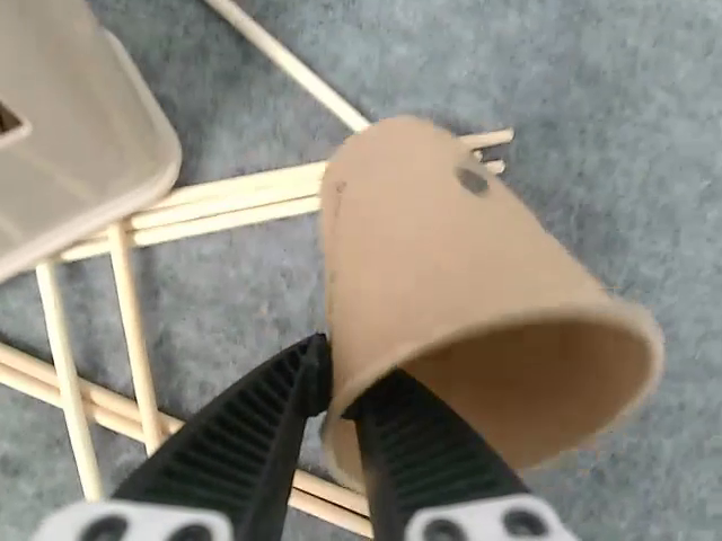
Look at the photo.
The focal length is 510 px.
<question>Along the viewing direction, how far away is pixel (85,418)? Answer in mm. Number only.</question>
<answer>172</answer>
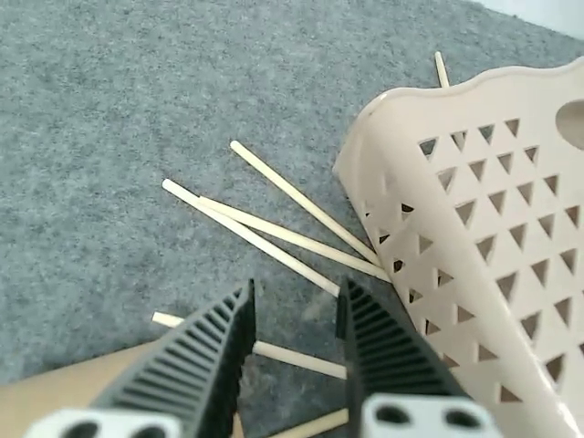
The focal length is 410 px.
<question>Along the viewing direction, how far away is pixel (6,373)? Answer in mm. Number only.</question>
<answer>173</answer>
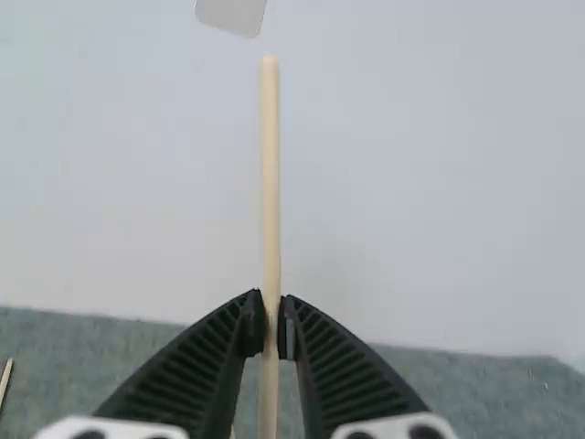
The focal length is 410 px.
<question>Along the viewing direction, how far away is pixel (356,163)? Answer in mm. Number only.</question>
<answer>461</answer>
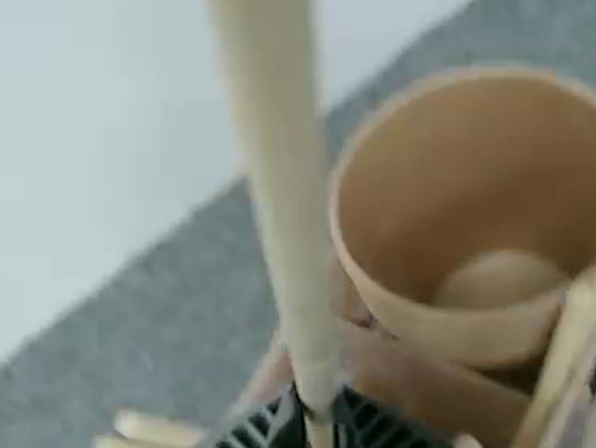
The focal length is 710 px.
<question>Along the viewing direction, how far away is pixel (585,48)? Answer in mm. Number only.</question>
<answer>452</answer>
